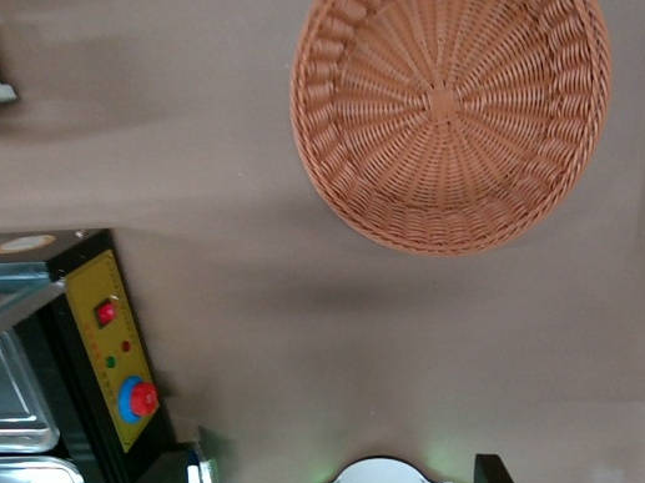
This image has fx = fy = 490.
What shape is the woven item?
Round, like a shallow bowl
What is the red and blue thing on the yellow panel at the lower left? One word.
Knob
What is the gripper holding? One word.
Nothing
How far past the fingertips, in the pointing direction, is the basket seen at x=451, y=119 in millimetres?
367 mm
